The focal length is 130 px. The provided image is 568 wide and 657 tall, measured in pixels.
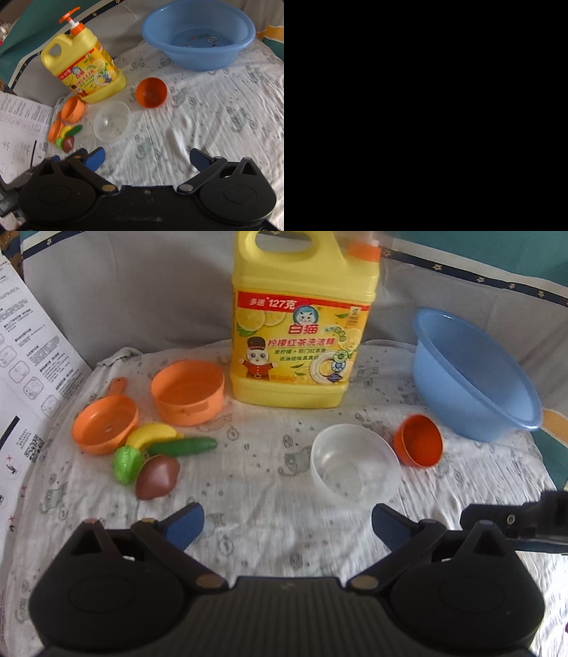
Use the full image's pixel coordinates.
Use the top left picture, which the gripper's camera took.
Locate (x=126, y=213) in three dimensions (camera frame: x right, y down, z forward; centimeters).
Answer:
(-0.8, 3.7, 4.1)

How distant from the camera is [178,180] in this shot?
0.198m

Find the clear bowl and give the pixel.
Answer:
(112, 121)

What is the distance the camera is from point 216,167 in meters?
0.072

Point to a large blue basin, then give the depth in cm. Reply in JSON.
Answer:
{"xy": [198, 33], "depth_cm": 32.2}

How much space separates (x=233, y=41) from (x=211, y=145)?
0.292m

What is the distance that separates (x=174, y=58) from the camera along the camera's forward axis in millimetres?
274

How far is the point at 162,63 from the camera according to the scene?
0.338m

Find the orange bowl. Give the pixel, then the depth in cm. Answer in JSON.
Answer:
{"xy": [151, 92], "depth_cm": 28.4}

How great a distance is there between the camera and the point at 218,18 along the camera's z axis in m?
0.255

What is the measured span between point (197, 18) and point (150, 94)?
0.958 feet

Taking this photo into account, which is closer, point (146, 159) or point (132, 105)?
point (146, 159)

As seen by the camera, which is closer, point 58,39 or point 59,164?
point 59,164

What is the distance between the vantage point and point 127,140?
272 mm

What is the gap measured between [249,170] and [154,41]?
0.253m

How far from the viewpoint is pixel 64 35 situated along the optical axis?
0.215 metres

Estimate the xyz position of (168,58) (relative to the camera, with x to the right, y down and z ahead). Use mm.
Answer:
(59, -163, 339)

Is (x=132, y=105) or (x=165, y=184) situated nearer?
(x=165, y=184)

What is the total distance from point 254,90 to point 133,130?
277 millimetres

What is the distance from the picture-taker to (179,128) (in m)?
0.241
